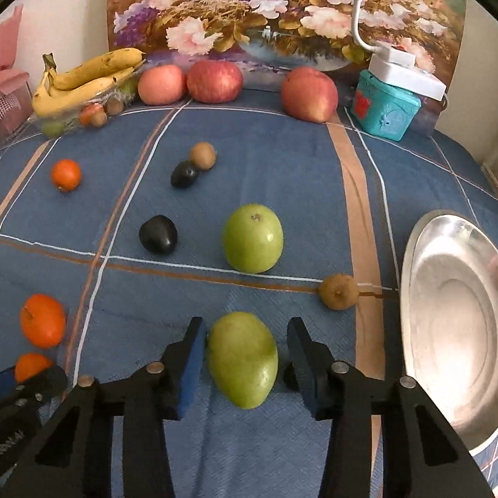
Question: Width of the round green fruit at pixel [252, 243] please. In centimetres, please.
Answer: 3.6 cm

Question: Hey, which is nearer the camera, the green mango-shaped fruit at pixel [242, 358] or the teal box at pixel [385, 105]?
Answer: the green mango-shaped fruit

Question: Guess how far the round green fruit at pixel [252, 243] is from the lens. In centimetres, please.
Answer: 12.8 cm

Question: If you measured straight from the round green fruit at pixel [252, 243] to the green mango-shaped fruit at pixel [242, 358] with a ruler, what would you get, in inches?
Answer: 2.4 in

